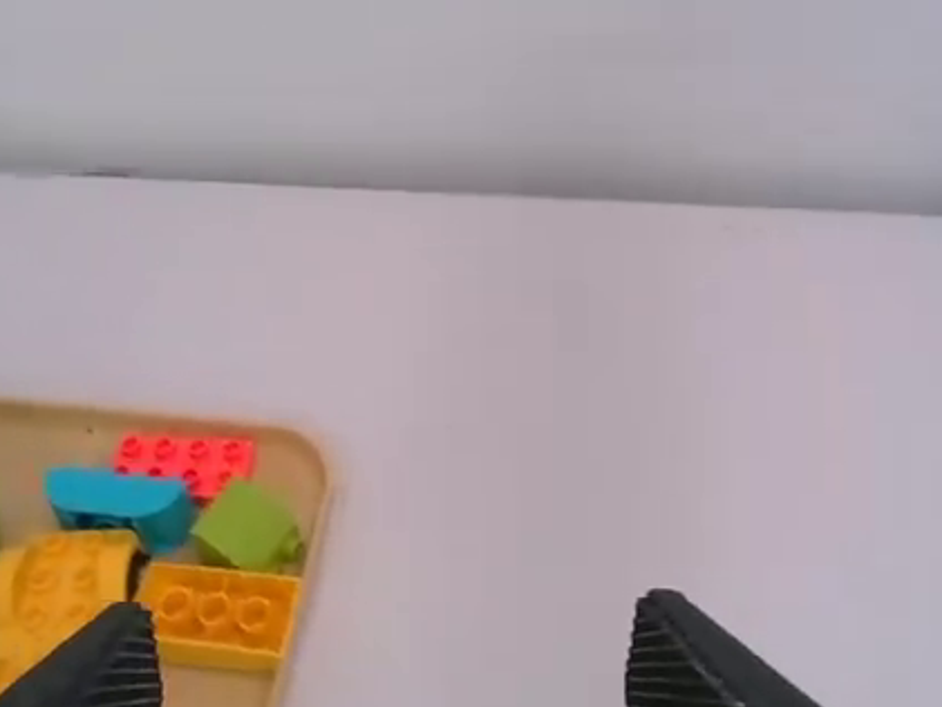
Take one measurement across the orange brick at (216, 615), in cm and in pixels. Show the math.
Physical span ≈ 3.6 cm
Endpoints: (211, 667), (222, 569)
Apparent span = √((222 − 211)² + (667 − 569)²) = 99 px
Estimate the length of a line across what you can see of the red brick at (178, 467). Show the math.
Physical span ≈ 6.4 cm
Endpoints: (114, 465), (253, 471)
Apparent span = √((253 − 114)² + (471 − 465)²) = 139 px
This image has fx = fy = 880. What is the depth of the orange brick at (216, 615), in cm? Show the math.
Distance = focal length × physical span ÷ apparent span = 880 × 3.6 ÷ 99 = 32.0 cm
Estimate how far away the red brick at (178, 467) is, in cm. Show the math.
Distance = focal length × physical span ÷ apparent span = 880 × 6.4 ÷ 139 = 40.5 cm
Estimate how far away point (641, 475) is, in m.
0.390
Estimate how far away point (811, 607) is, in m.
0.342
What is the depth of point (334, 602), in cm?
35.7
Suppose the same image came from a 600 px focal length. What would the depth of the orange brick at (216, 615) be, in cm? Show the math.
Distance = focal length × physical span ÷ apparent span = 600 × 3.6 ÷ 99 = 21.8 cm
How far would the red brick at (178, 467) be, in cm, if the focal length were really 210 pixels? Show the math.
Distance = focal length × physical span ÷ apparent span = 210 × 6.4 ÷ 139 = 9.7 cm
